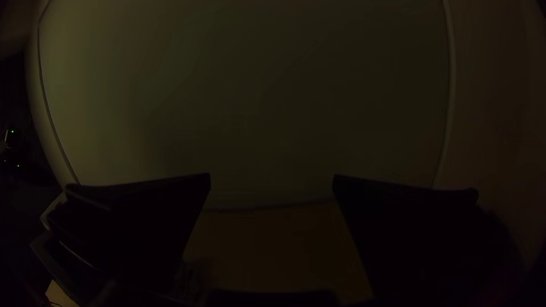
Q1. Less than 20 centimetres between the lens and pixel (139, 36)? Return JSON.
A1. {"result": false}

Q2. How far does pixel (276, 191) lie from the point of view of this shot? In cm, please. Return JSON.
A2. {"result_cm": 55.9}

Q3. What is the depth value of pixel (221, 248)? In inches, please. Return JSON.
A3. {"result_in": 17.3}

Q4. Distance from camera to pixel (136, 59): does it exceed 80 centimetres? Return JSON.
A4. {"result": false}

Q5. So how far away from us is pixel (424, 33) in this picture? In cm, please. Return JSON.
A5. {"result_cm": 35.9}

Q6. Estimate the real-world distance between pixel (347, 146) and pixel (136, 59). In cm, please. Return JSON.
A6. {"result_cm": 63.7}

